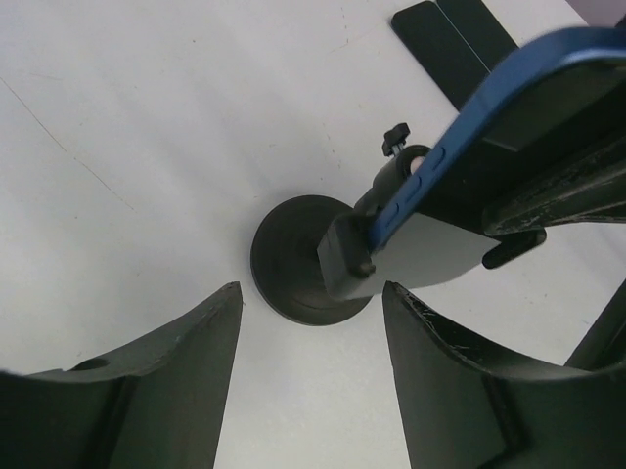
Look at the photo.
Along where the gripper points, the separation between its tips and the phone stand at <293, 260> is 10.2 cm.
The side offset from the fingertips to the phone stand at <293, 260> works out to 1.6 cm to the left.
